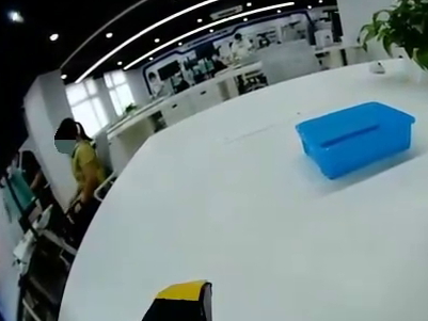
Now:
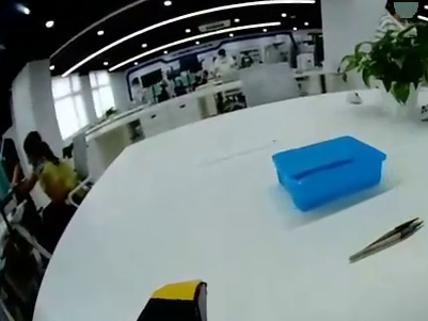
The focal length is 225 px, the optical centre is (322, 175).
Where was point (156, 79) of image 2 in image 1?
[173, 71]
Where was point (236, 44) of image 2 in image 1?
[251, 27]
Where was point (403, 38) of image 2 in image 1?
[421, 4]
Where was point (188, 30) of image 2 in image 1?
[200, 20]
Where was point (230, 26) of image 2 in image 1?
[242, 11]
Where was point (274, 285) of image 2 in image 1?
[302, 258]
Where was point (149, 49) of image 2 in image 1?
[163, 43]
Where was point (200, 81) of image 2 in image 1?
[218, 67]
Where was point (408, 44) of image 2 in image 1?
[426, 9]
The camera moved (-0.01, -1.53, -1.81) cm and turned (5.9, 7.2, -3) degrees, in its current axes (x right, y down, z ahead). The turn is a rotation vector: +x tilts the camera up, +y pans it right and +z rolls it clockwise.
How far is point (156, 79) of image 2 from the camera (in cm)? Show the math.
Same point in image 1: (173, 71)
Lens distortion: too large to triangulate
Estimated depth ~ 365.0 cm
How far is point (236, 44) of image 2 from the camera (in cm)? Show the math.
Same point in image 1: (251, 27)
Lens distortion: too large to triangulate
Estimated depth ~ 421.8 cm
